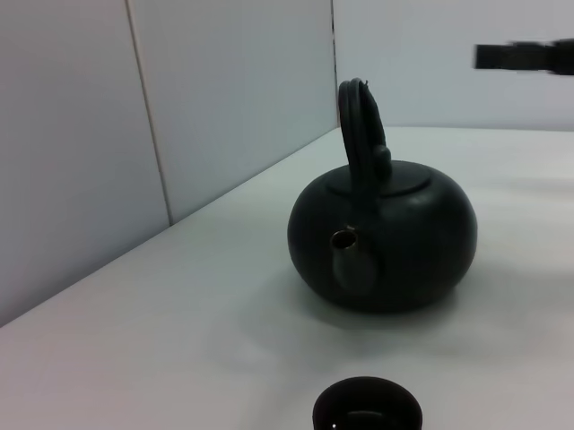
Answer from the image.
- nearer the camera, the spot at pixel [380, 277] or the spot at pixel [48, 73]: The spot at pixel [380, 277].
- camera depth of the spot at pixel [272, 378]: 333 mm.
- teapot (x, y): [386, 235]
